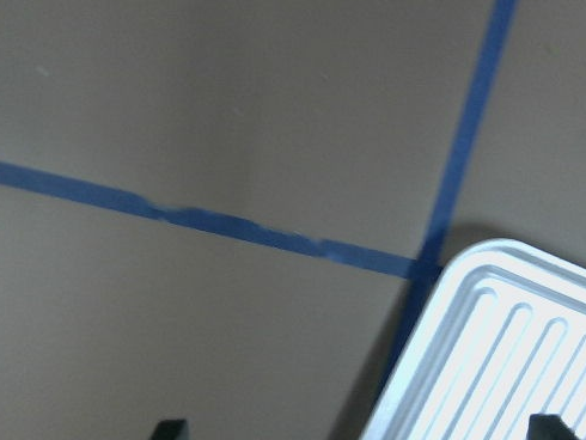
Find the depth of the spot at (188, 231). Use cm. -> I'd estimate 25.4 centimeters.
what is distance of the spot at (196, 294) to the camera
Use cm. -> About 26.0 centimeters.
More than 11 centimeters between the camera and the spot at (150, 232)? -> yes
